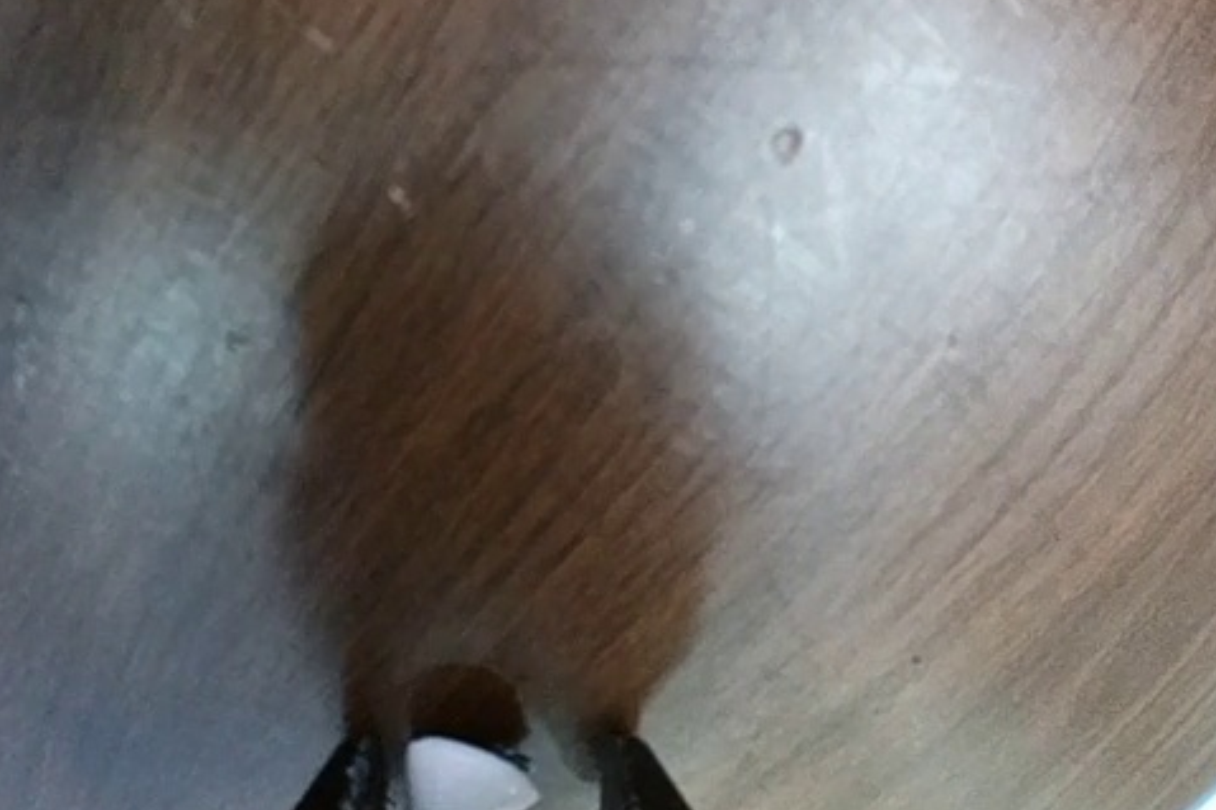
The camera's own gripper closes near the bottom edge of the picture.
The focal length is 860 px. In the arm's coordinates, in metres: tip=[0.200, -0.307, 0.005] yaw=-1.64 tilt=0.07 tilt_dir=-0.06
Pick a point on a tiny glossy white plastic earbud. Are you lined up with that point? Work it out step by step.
Tiny glossy white plastic earbud: pixel (465, 790)
Spot straight below the gripper: (493, 776)
Offset right in the picture ~ -0.003 m
Offset up in the picture ~ 0.003 m
Picture right, in the arm's axes = (cos(yaw), sin(yaw)) = (cos(-1.64), sin(-1.64)) = (-0.069, -0.998)
Picture up, in the arm's axes = (-sin(yaw), cos(yaw)) = (0.998, -0.069)
Move = offset right * picture right + offset up * picture up = -0.003 * (-0.069, -0.998) + 0.003 * (0.998, -0.069) = (0.003, 0.003) m
Goal = tip + move = (0.200, -0.307) + (0.003, 0.003) = (0.203, -0.304) m
Distance to move = sqrt(0.003**2 + 0.003**2) = 0.004 m
Lined up (within 0.02 m)? 0.004 < 0.02, so yes
